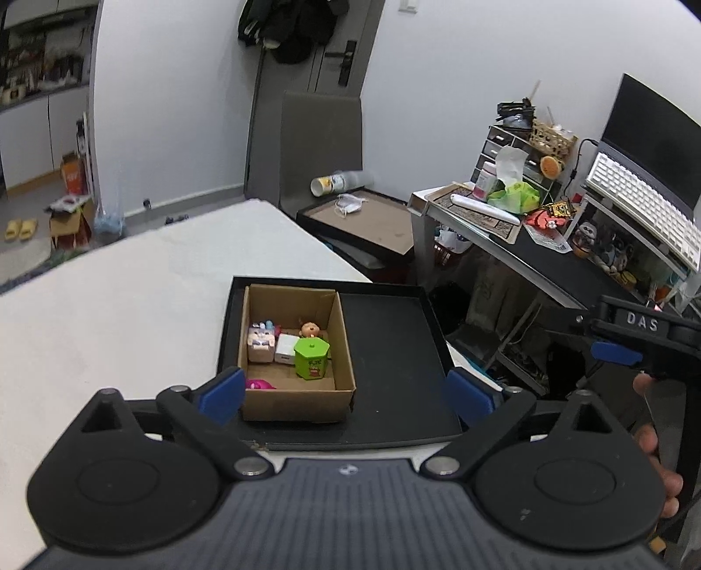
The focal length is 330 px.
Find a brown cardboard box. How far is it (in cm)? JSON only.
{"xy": [324, 400], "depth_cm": 42.4}
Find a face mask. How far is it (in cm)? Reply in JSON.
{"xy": [346, 204], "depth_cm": 110.7}
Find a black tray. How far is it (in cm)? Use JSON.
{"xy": [400, 408], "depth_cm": 53.1}
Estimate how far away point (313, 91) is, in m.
1.33
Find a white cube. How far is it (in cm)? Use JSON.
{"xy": [285, 341], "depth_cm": 54.6}
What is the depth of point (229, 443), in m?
0.07
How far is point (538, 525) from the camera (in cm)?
3.8
